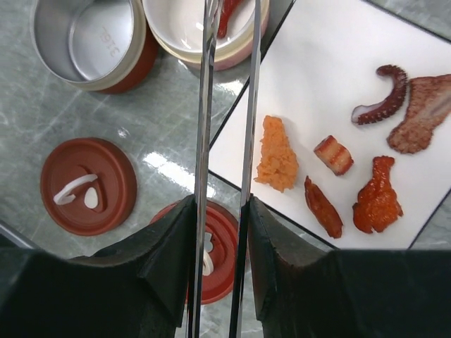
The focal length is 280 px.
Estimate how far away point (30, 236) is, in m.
0.355
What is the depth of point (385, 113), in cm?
24.8
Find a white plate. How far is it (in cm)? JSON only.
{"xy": [331, 77], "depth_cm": 26.5}
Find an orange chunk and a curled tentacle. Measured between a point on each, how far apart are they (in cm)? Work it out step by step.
Orange chunk: pixel (276, 155), depth ≈ 25.2 cm
Curled tentacle: pixel (397, 94), depth ≈ 24.8 cm
Difference in the image plane ≈ 12.2 cm
Depth difference = 25.2 − 24.8 = 0.4 cm
Distance = √(difference in the image plane² + depth difference²) = √(12.2² + 0.4²) = 12.2 cm
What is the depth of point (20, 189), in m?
0.352
